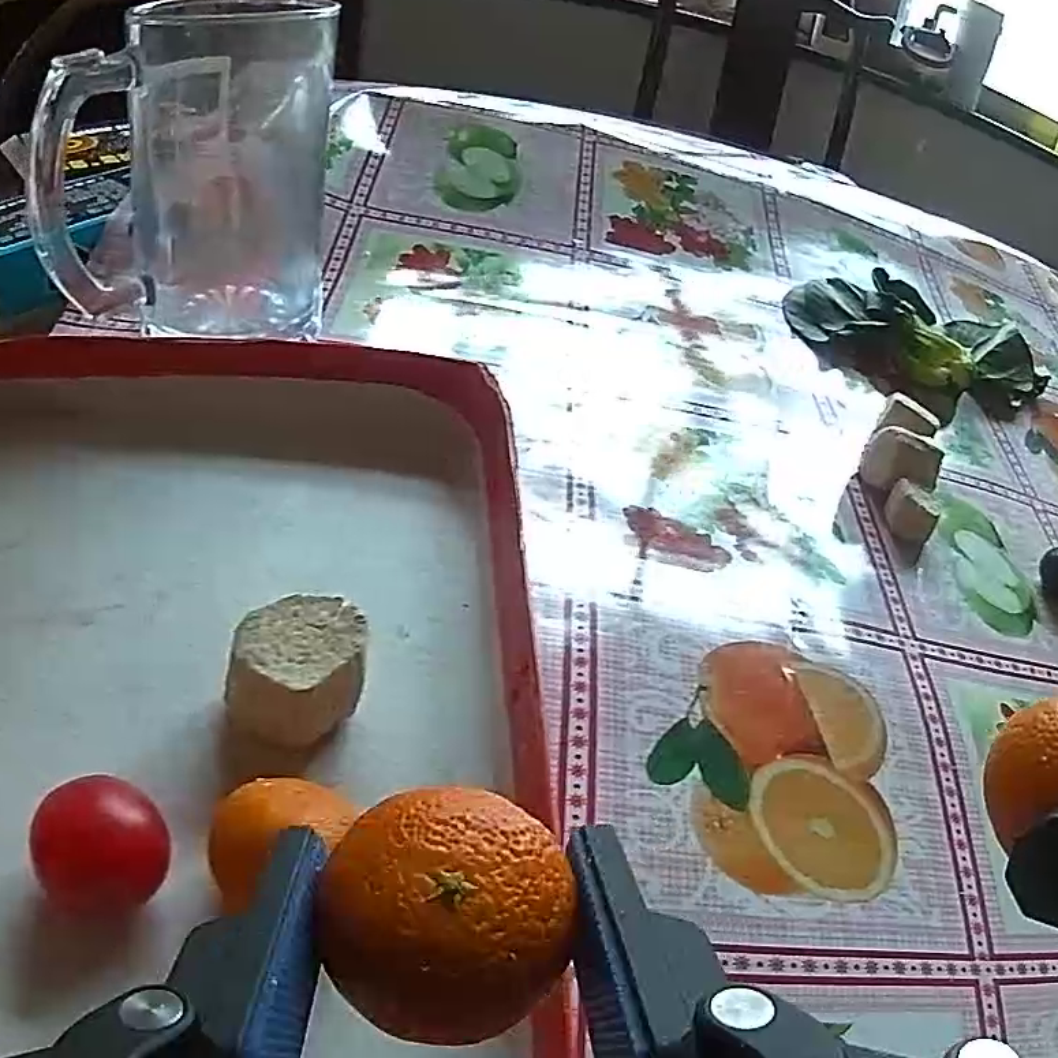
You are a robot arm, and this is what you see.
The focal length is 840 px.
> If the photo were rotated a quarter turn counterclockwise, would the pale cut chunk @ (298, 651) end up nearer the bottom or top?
Bottom.
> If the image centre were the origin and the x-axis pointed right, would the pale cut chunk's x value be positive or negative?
Negative.
